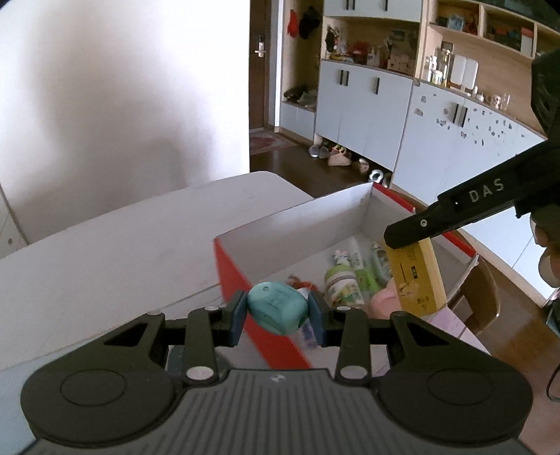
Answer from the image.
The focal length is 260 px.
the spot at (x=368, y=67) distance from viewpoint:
174 cm
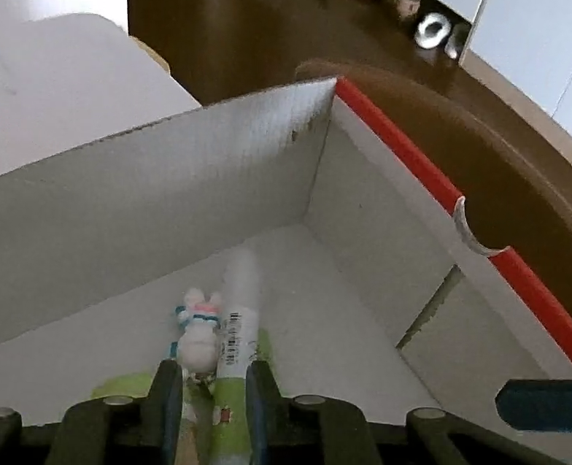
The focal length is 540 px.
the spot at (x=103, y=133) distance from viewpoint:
37 cm
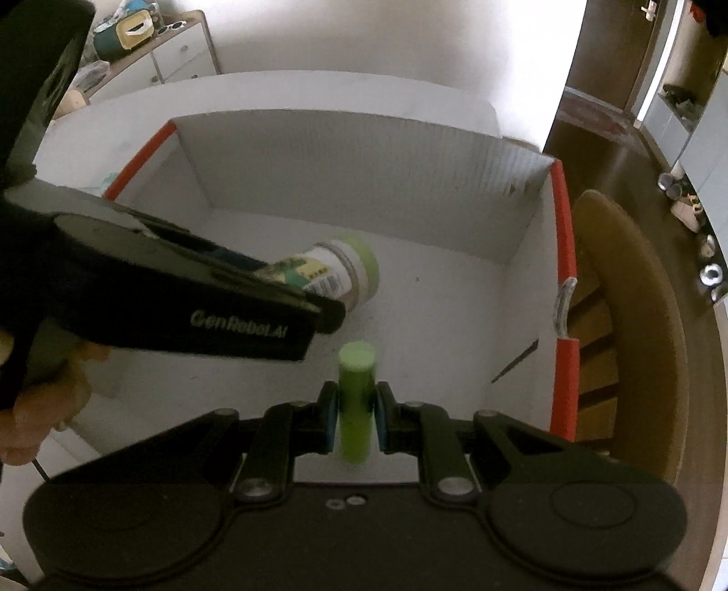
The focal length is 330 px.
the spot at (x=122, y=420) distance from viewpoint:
21 cm
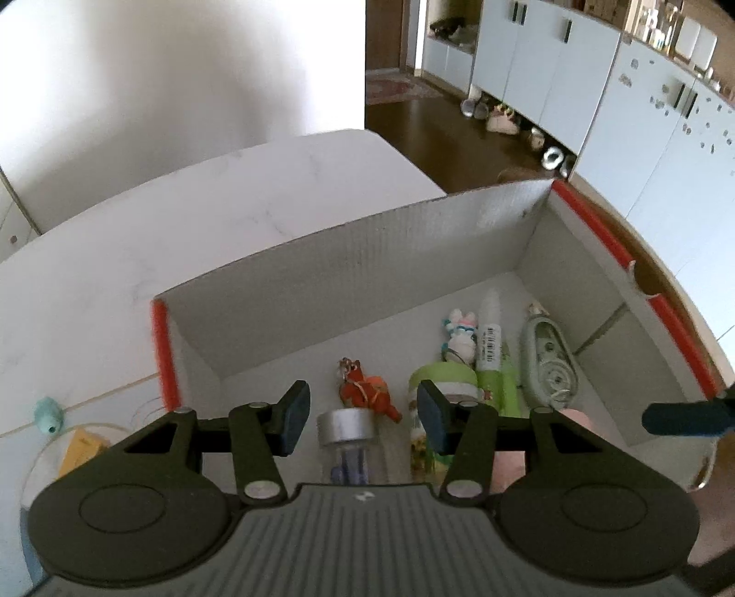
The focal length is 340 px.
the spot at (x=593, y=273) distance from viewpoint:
21 cm
